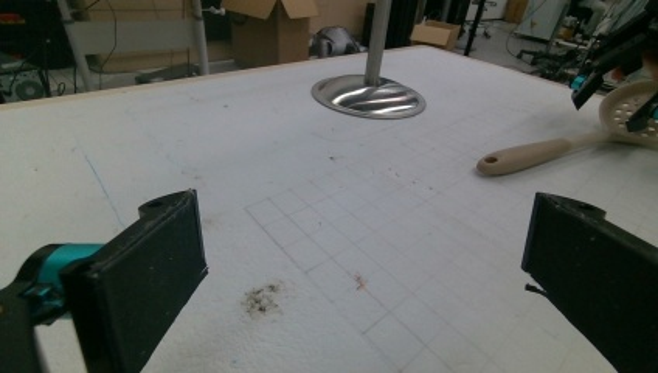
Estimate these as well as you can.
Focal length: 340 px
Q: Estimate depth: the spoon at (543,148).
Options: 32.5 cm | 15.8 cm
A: 32.5 cm
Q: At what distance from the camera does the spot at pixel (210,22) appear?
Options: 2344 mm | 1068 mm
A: 2344 mm
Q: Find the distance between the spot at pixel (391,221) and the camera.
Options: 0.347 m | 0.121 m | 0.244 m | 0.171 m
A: 0.244 m
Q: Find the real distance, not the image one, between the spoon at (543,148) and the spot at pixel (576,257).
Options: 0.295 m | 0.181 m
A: 0.295 m
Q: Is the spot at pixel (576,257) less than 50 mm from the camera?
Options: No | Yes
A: No
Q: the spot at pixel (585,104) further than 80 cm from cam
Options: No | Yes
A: No
